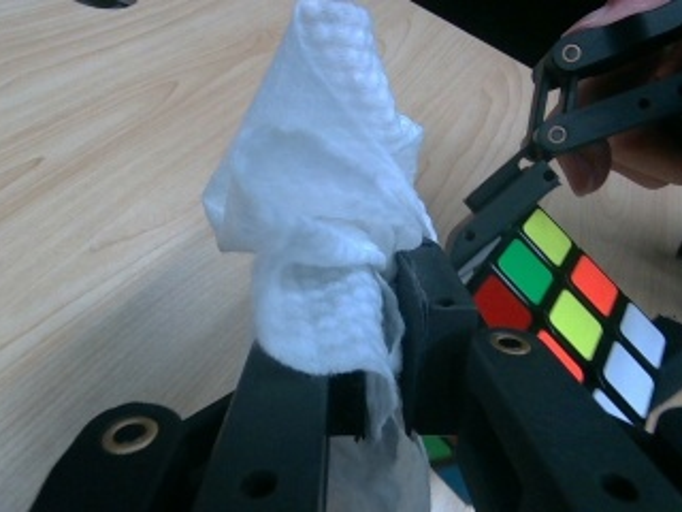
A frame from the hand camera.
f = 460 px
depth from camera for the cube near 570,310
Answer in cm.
about 12.0 cm
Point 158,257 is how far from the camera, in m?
about 0.208 m
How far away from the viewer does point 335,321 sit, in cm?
about 7.4 cm
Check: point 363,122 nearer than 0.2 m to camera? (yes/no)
yes
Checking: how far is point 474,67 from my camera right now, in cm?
about 41.7 cm
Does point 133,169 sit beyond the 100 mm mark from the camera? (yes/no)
yes
